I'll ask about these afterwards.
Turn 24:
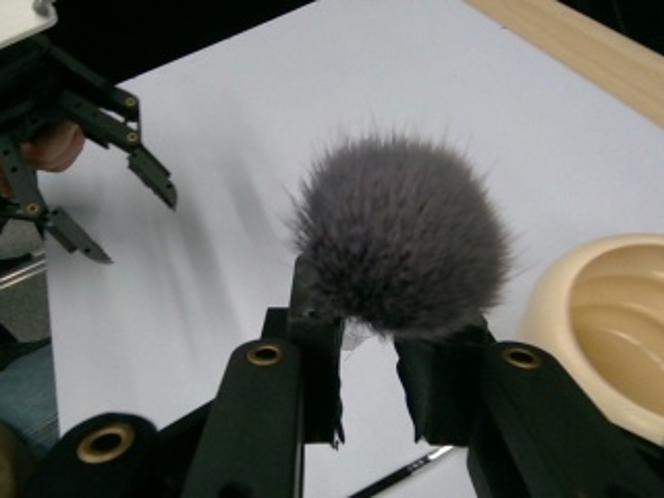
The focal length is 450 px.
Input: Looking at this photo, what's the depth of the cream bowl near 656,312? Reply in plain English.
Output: The camera is separated from the cream bowl near 656,312 by 9.0 in.
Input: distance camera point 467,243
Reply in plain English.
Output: The camera is separated from point 467,243 by 2.6 in.
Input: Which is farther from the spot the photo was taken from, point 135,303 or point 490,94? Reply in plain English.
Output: Of point 135,303 and point 490,94, the more distant from the viewpoint is point 490,94.
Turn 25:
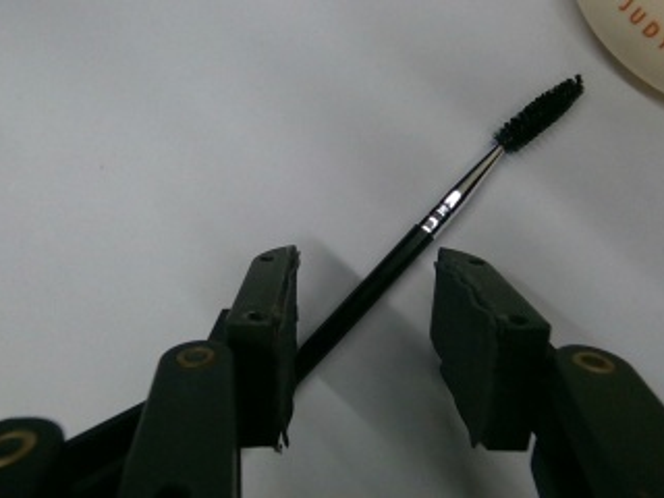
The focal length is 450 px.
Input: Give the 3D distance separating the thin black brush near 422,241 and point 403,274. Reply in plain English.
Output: distance from the thin black brush near 422,241 to point 403,274 is roughly 0.4 in
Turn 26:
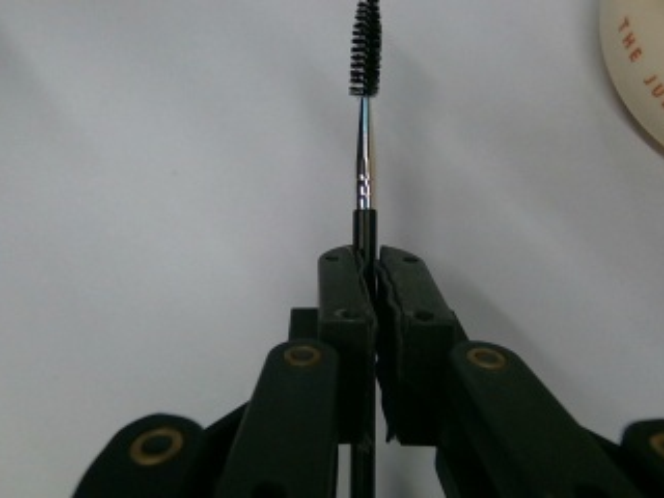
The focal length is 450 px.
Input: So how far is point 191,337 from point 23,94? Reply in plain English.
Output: A string stretched from point 191,337 to point 23,94 would measure 4.0 in.
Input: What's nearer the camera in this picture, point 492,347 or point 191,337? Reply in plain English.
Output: Of point 492,347 and point 191,337, the camera is closer to point 492,347.
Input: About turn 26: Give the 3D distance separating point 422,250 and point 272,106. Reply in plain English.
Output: Going straight from point 422,250 to point 272,106 covers 2.6 in.
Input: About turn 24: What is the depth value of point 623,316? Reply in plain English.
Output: From where the picture was taken, point 623,316 is about 9.3 in away.
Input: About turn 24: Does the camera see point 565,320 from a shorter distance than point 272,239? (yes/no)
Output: yes
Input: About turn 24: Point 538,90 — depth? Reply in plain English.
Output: From the lens, point 538,90 is about 15.8 in away.
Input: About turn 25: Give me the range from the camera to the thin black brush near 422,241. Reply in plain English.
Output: The thin black brush near 422,241 appears at a camera distance of 4.5 in.
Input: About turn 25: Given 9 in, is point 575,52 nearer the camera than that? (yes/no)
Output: yes
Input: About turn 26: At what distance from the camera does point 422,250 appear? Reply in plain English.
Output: The photo places point 422,250 at a depth of 5.2 in.
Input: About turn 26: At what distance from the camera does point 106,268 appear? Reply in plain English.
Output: Looking through the camera, point 106,268 is about 5.3 in away.
